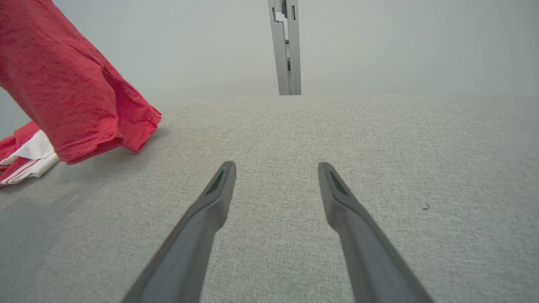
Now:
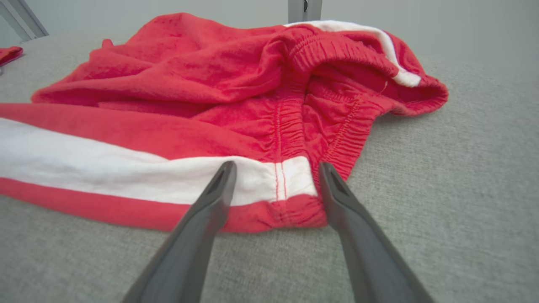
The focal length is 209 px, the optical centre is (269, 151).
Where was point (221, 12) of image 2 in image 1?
[228, 80]
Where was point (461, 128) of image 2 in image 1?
[373, 126]
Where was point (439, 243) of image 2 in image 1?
[356, 168]
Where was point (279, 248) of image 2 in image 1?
[287, 178]
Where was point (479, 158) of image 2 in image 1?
[380, 137]
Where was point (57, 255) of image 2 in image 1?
[184, 196]
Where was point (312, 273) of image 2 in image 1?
[301, 184]
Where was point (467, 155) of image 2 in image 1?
[374, 136]
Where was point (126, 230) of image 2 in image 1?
hidden
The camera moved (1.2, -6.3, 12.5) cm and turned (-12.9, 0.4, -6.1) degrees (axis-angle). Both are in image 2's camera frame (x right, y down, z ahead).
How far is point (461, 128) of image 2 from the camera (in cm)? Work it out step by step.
In image 1: (373, 126)
Lens distortion: too large to triangulate
Depth: about 13.7 cm
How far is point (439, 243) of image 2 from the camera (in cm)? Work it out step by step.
In image 1: (356, 168)
Lens distortion: too large to triangulate
Depth: about 9.2 cm
